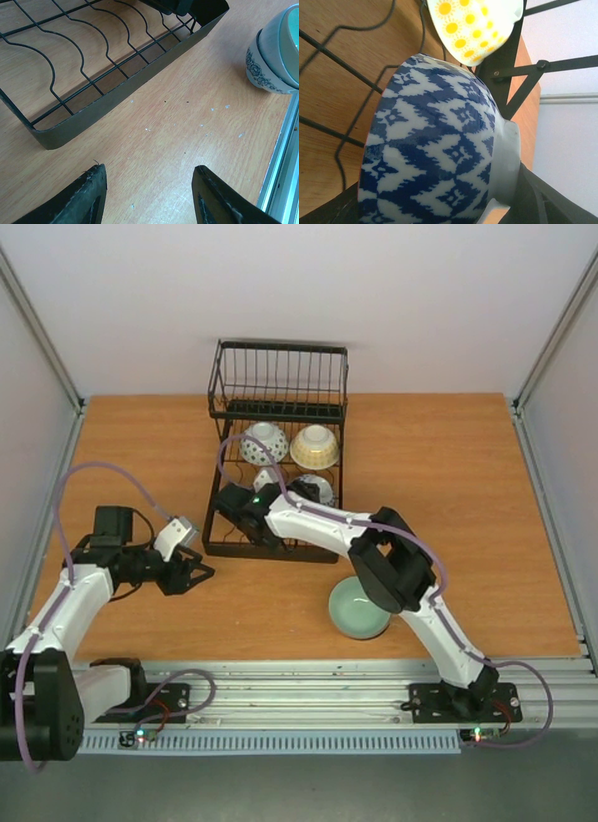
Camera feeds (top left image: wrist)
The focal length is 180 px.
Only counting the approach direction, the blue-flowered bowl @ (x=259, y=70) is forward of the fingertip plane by 7.8 in.
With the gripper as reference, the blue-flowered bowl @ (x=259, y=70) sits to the right.
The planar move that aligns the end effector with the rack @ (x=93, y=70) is 2.7 in left and 0.8 in up.
